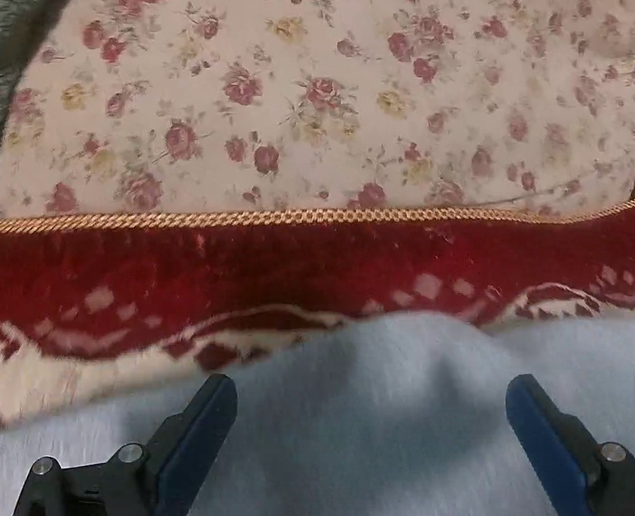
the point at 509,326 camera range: 10.0in
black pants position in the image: black pants not found
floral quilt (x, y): 346,63
